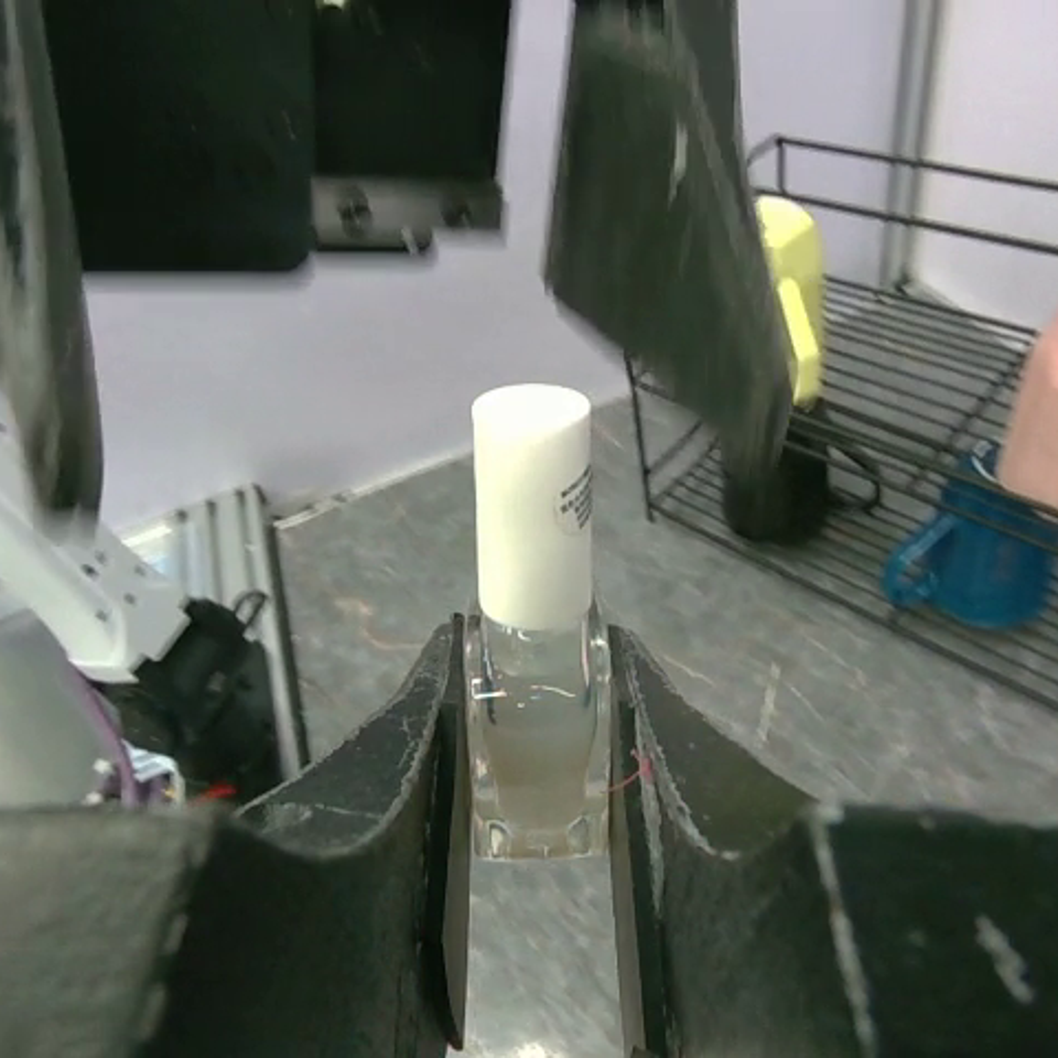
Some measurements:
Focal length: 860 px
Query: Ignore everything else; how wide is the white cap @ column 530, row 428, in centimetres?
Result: 1.5 centimetres
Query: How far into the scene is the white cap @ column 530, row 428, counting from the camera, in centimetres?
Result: 10.6 centimetres
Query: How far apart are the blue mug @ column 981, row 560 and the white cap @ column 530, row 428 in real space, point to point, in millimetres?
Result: 524 millimetres
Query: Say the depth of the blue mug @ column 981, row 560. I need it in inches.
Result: 21.7 inches
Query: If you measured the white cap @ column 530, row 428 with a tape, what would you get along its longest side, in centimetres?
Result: 3.3 centimetres
